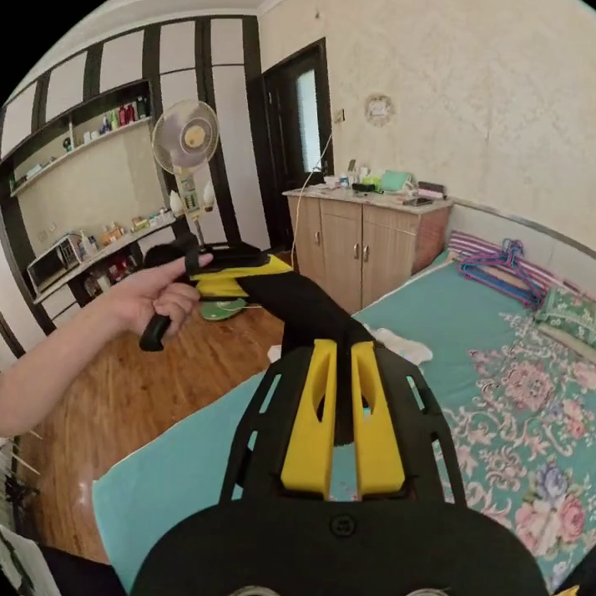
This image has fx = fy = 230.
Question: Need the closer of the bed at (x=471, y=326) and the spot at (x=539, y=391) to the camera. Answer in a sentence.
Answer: In the comparison between the bed at (x=471, y=326) and the spot at (x=539, y=391), the closer to the camera is the spot at (x=539, y=391).

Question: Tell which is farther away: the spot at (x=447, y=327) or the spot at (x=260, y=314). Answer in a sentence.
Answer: Of the spot at (x=447, y=327) and the spot at (x=260, y=314), the one sitting further away is the spot at (x=260, y=314).

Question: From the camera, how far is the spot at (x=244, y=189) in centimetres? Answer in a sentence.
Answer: In camera coordinates, the spot at (x=244, y=189) has a depth of 289.4 centimetres.

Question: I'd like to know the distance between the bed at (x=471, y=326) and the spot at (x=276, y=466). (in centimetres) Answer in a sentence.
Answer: As the crow flies, the bed at (x=471, y=326) to the spot at (x=276, y=466) is 112.7 centimetres.

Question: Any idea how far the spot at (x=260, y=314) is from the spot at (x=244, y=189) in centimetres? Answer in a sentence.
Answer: Taking depth into account, the spot at (x=260, y=314) and the spot at (x=244, y=189) are 168.4 centimetres apart.

